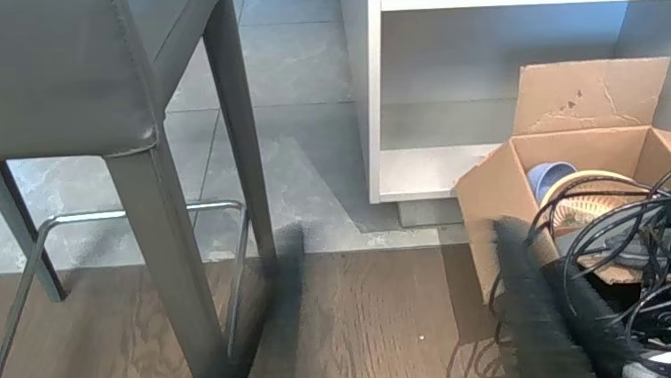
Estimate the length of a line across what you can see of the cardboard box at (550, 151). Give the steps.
Physical span ≈ 37.3 cm
Opposite edges: (460, 208), (662, 82)
Apparent span = sqrt((662 - 460)^2 + (208 - 82)^2) = 238 px
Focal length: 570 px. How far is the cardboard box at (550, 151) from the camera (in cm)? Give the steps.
Distance from the camera = focal length * physical span / apparent span = 570 * 37.3 / 238 = 89.3 cm
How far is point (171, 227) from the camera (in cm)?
44.2
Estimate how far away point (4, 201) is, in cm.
85.2
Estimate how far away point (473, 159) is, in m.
1.086
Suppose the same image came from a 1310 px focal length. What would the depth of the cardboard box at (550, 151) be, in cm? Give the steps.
Distance from the camera = focal length * physical span / apparent span = 1310 * 37.3 / 238 = 205.3 cm
